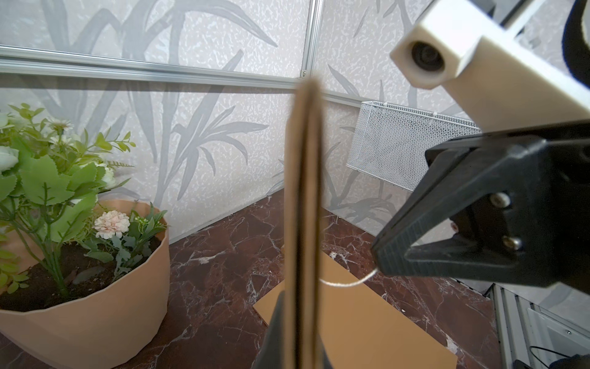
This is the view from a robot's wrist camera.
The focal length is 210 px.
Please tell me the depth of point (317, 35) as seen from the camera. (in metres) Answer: It's 0.705 m away.
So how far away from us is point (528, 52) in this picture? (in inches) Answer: It's roughly 3.5 in from the lens.
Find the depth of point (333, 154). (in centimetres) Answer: It's about 79.6 cm away.
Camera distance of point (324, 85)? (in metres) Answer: It's 0.742 m away.
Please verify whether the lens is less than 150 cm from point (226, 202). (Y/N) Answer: Y
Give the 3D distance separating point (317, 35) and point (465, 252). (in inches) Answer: Just about 30.7 in.
